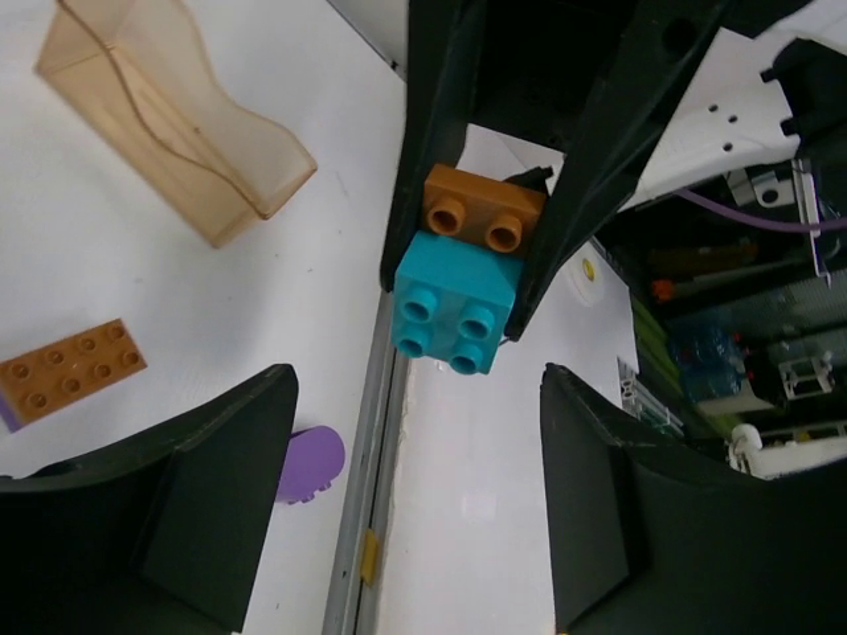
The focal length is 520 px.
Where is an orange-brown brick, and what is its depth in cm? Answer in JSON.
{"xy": [74, 367], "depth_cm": 26.3}
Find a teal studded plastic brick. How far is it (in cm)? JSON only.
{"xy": [454, 287], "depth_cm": 13.6}
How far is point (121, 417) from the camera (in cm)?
29.9
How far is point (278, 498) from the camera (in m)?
0.33
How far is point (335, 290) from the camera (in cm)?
45.8
